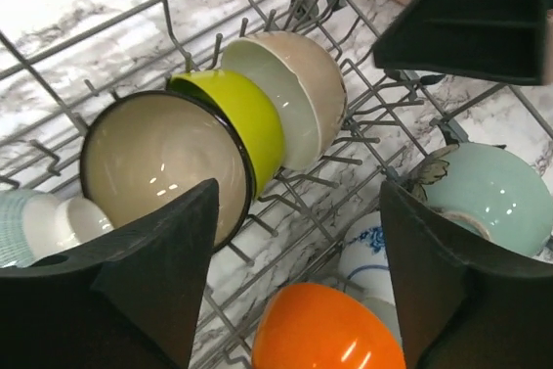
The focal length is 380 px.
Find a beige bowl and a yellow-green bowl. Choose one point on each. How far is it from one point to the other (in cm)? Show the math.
Beige bowl: pixel (311, 87), depth ≈ 26.4 cm
Yellow-green bowl: pixel (239, 109), depth ≈ 25.8 cm
Difference in the image plane ≈ 5.0 cm
Depth difference = 26.4 - 25.8 = 0.6 cm
Straight-line distance = √(difference in the image plane² + depth difference²) = √(5.0² + 0.6²) = 5.0 cm
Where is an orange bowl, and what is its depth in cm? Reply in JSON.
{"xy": [322, 333], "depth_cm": 23.8}
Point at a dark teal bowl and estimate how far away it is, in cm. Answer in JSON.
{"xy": [161, 160], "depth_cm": 29.1}
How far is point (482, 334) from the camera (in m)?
0.060
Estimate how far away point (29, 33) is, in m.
0.366
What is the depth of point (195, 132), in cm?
28.0
